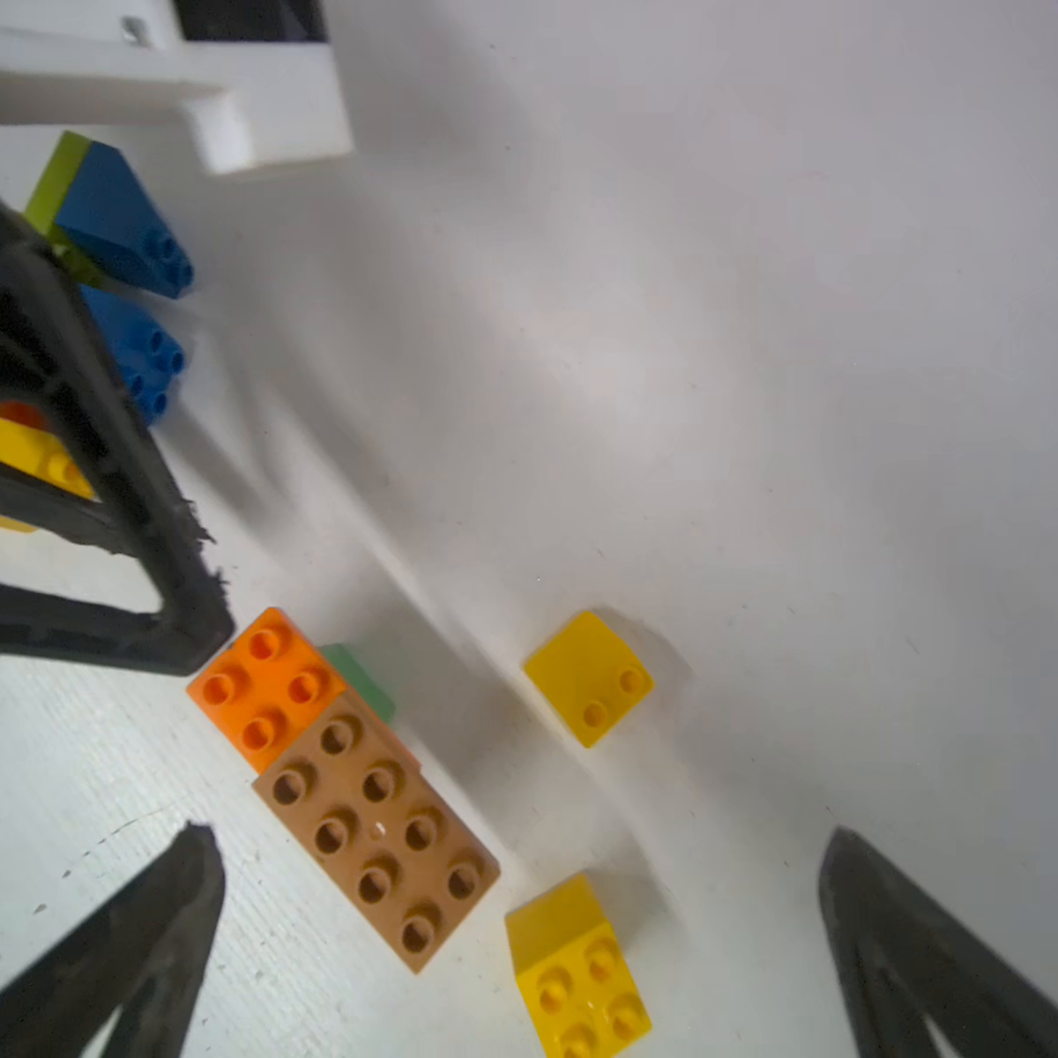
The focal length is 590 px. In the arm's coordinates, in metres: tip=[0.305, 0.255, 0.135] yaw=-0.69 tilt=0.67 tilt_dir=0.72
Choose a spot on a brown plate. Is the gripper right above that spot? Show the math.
Brown plate: pixel (376, 827)
Going straight down, the gripper lands at: (467, 742)
Gap right in the picture ≈ -0.027 m
Gap up in the picture ≈ -0.012 m
Picture right, in the arm's axes = (cos(yaw), sin(yaw)) = (cos(-0.69), sin(-0.69)) = (0.771, -0.637)
Picture up, in the arm's axes = (-sin(yaw), cos(yaw)) = (0.637, 0.771)
Move = gap right · picture right + gap up · picture up = -0.027 · (0.771, -0.637) + (-0.012) · (0.637, 0.771) = (-0.028, 0.008) m
Target = tip + move = (0.305, 0.255) + (-0.028, 0.008) = (0.277, 0.263) m
Distance to move = √((-0.028)² + 0.008²) = 0.029 m
Lined up (within 0.02 m)? 0.029 ≥ 0.02, so no
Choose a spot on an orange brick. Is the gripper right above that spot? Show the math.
Orange brick: pixel (267, 683)
Going straight down, the gripper lands at: (467, 742)
Gap right in the picture ≈ -0.060 m
Gap up in the picture ≈ 0.021 m
Picture right, in the arm's axes = (cos(yaw), sin(yaw)) = (cos(-0.69), sin(-0.69)) = (0.771, -0.637)
Picture up, in the arm's axes = (-sin(yaw), cos(yaw)) = (0.637, 0.771)
Move = gap right · picture right + gap up · picture up = -0.060 · (0.771, -0.637) + 0.021 · (0.637, 0.771) = (-0.033, 0.054) m
Target = tip + move = (0.305, 0.255) + (-0.033, 0.054) = (0.272, 0.309) m
Distance to move = √((-0.033)² + 0.054²) = 0.063 m
Lined up (within 0.02 m)? 0.063 ≥ 0.02, so no
